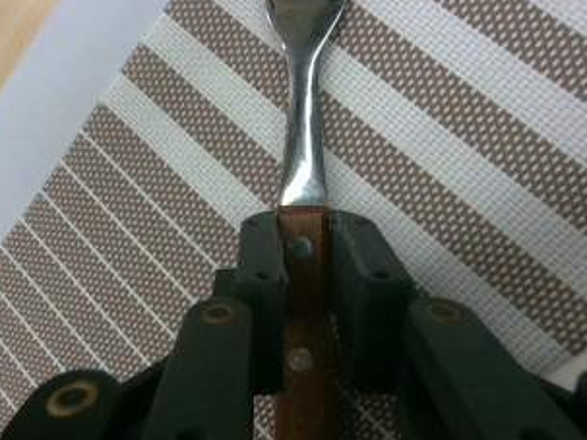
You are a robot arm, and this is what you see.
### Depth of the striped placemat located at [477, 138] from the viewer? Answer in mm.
107 mm

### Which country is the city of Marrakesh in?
Morocco

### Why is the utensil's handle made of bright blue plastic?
It isn't; it's brown and looks wooden.

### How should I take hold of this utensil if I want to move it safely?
Grip it firmly by the handle and lift it slowly so it doesn't twist or slip.

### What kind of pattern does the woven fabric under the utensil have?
Brown and white stripes

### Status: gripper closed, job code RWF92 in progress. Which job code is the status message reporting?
The job code is RWF92.

